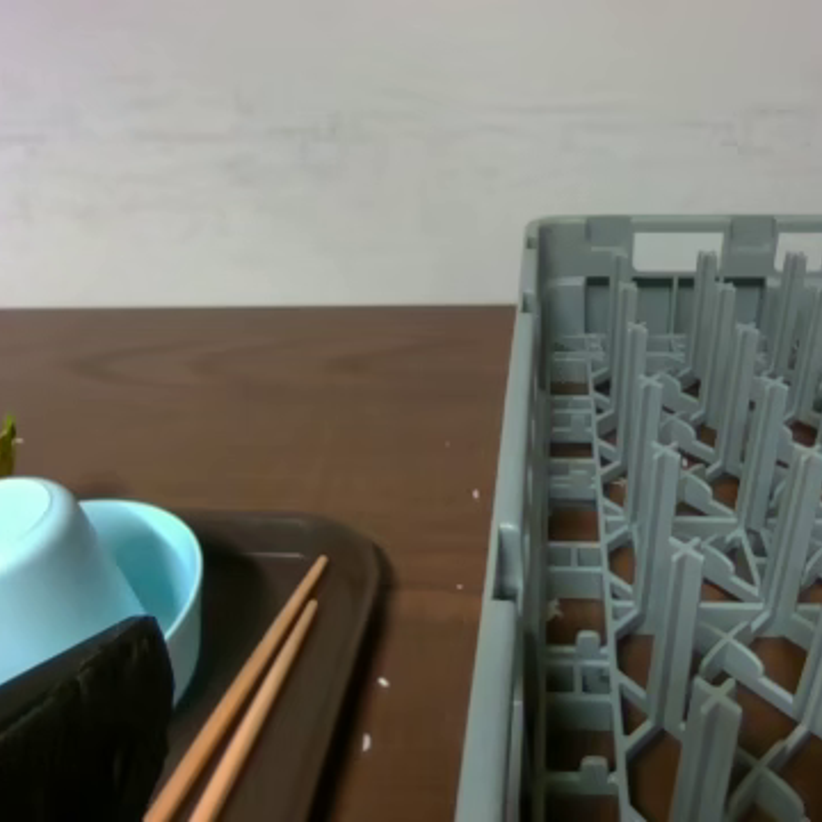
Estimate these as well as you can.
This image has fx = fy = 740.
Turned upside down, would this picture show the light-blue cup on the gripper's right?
Yes
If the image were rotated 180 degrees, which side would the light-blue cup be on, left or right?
Right
